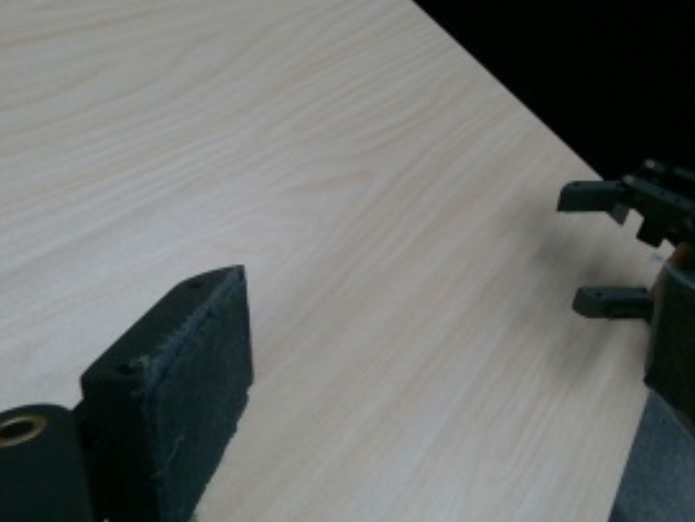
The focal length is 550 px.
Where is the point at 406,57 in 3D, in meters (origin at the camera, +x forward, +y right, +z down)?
(0.462, 0.050, -0.172)

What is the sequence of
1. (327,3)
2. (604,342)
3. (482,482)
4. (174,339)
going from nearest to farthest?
(174,339), (482,482), (604,342), (327,3)

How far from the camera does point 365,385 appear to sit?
27.4cm

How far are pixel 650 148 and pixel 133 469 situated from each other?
66.6 cm

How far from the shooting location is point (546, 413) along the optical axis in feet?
1.017

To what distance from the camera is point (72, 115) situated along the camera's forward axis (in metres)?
0.293

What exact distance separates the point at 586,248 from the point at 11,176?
0.374 metres

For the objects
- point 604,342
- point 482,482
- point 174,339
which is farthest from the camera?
point 604,342

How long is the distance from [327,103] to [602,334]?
0.822 ft

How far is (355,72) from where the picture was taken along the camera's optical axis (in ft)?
1.378

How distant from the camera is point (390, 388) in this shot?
0.915 feet

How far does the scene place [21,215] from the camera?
9.98 inches

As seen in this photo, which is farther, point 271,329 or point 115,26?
point 115,26

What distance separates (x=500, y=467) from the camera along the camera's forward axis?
0.278 metres

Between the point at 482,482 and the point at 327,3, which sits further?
the point at 327,3

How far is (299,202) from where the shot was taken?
32.3 centimetres

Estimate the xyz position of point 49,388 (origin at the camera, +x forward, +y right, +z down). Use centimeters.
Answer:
(21.9, -11.2, 4.8)

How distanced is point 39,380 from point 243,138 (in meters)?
0.172

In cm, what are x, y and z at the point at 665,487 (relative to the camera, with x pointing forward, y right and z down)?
(118.2, 72.4, 51.7)

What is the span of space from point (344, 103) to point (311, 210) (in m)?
0.109

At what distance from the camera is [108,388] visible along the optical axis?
6.4 centimetres

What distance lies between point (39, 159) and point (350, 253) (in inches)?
6.24

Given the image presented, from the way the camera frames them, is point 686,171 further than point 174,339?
Yes
